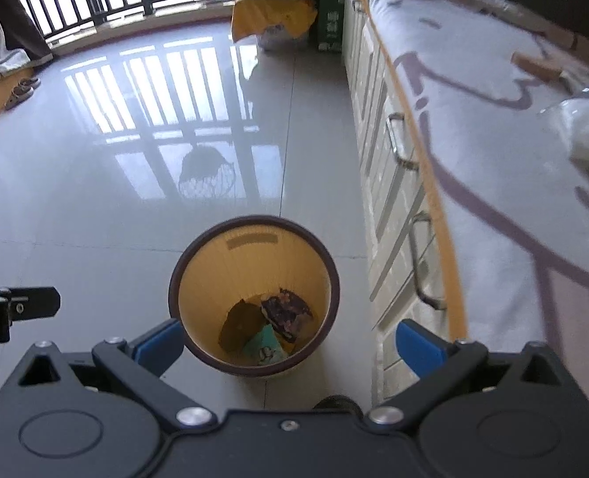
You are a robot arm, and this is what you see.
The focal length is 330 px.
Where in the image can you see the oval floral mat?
This image doesn't seem to have an oval floral mat in it.
Does this frame include the dark purple printed wrapper? Return a boolean.
true
